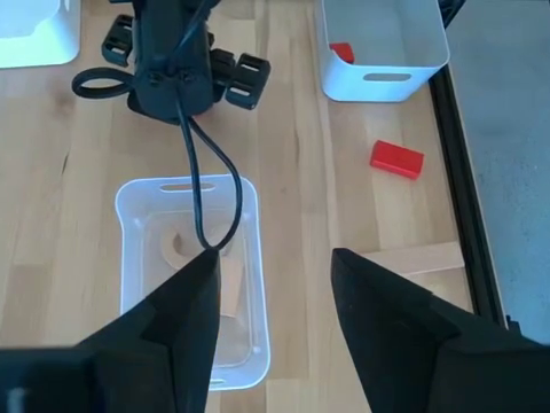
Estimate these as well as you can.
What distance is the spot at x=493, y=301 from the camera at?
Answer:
43.4 centimetres.
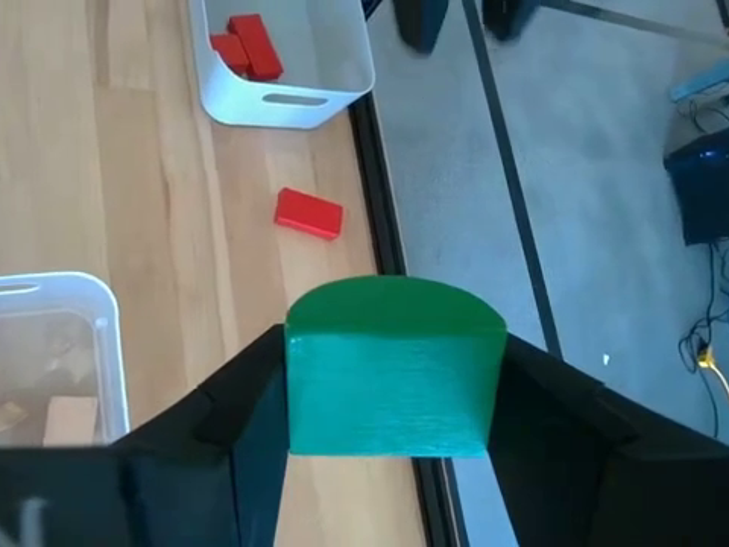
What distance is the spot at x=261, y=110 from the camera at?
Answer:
41.6 centimetres.
